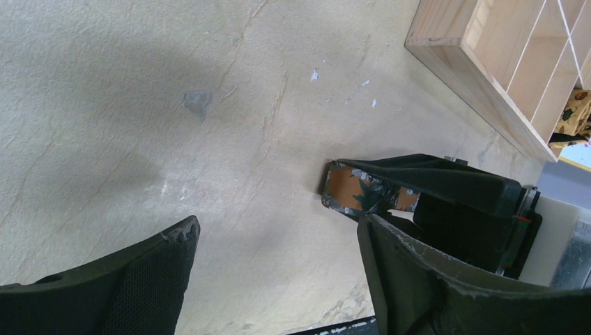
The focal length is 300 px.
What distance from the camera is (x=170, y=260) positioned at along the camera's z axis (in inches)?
4.48

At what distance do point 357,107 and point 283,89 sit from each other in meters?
0.074

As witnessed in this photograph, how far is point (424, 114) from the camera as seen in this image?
1.007ft

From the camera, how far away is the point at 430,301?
8.1cm

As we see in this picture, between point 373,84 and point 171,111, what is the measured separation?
163 millimetres

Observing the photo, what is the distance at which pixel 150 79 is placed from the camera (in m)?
0.151

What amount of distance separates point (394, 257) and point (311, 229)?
15.3 cm

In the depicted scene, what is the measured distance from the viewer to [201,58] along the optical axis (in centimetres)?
16.2

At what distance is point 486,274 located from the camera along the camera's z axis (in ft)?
0.253

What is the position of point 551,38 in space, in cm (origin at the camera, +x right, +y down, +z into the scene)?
(30.5, -15.9, 36.0)

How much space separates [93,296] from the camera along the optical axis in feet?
0.235

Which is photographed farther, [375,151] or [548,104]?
[548,104]

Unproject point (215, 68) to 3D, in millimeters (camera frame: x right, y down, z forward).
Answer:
(-48, -57, 168)

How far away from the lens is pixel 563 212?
19.6cm

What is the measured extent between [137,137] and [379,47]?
0.619ft

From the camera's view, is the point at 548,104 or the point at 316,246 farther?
the point at 548,104

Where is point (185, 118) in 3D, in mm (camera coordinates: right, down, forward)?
(-64, -29, 167)

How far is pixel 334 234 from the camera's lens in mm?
280

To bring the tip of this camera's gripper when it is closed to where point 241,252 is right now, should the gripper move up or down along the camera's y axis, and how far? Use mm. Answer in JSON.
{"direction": "down", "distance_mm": 35}

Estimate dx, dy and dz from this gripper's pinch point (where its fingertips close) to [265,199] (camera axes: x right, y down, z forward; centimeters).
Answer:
(-1.7, -0.4, 7.0)

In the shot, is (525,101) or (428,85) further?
(525,101)

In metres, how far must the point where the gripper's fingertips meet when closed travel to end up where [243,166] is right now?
0.065

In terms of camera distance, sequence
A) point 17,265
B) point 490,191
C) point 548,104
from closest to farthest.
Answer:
1. point 17,265
2. point 490,191
3. point 548,104

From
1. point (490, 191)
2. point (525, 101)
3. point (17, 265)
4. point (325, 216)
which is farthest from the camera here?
point (525, 101)

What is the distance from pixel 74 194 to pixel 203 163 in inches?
2.58

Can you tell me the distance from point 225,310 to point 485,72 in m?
0.289

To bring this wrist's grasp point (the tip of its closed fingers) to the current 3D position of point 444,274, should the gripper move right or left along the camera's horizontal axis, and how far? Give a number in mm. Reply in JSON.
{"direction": "right", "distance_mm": 45}
